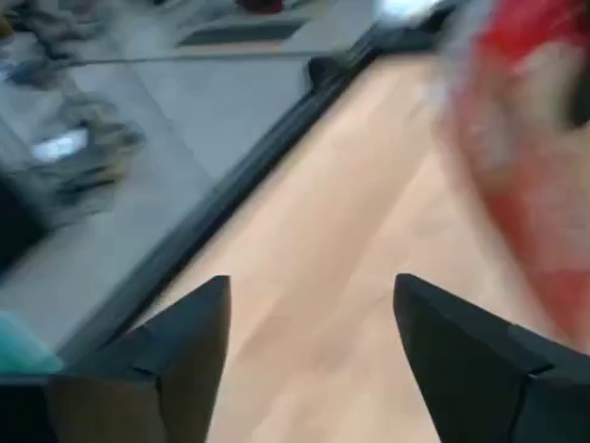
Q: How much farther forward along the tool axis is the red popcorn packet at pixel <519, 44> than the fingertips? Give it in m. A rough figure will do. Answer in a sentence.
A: The remaining forward travel before the fingers are even with the red popcorn packet at pixel <519, 44> is 0.08 metres.
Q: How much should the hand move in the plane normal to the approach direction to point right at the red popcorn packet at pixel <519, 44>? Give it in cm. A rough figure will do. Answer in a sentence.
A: It's 9 centimetres to the right and 7 centimetres up in the gripper's frame.
